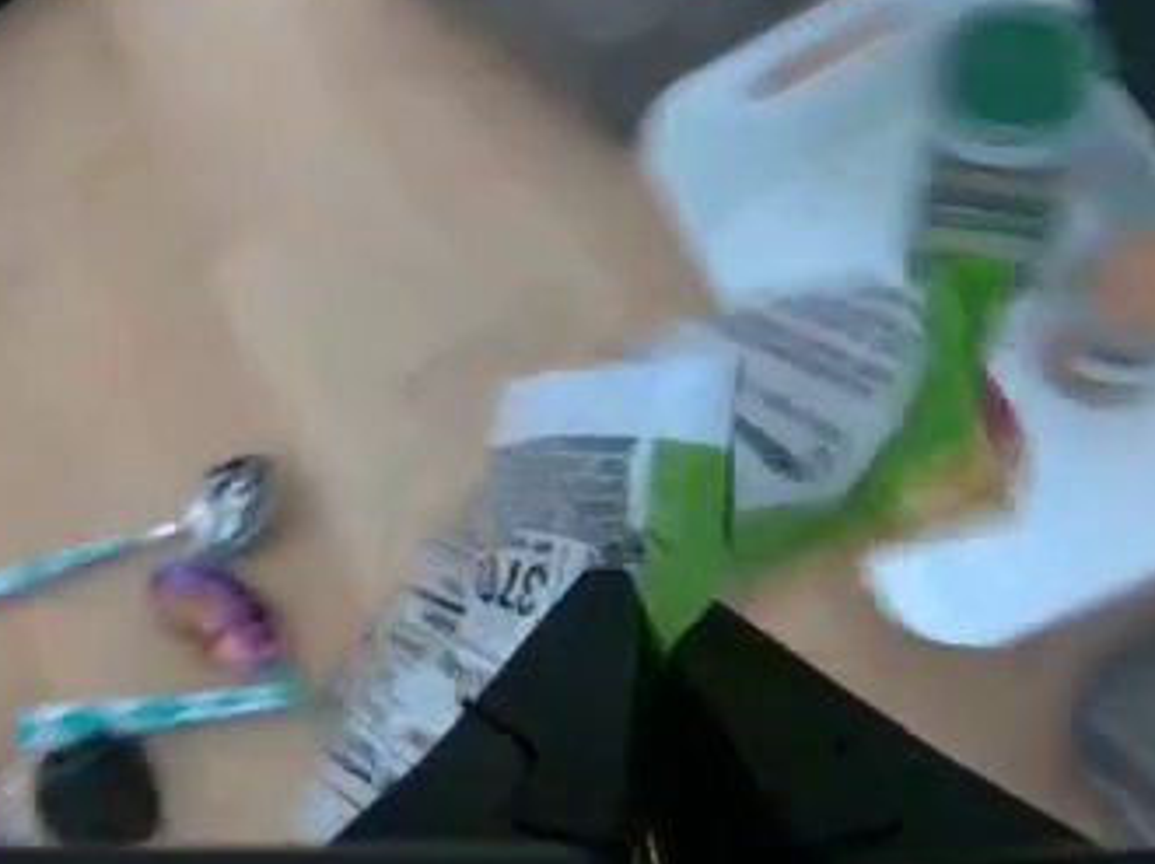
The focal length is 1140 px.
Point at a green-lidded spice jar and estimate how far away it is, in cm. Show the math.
Location: (1013, 85)
Edges: (932, 130), (1075, 146)
Span in the image = √((1075 - 932)² + (146 - 130)²) = 144 px
Actual span ≈ 3.7 cm
Distance from the camera = focal length × actual span / span in the image = 1140 × 3.7 / 144 = 29.3 cm
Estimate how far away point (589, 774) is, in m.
0.066
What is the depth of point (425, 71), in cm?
49.2
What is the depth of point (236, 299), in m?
0.486
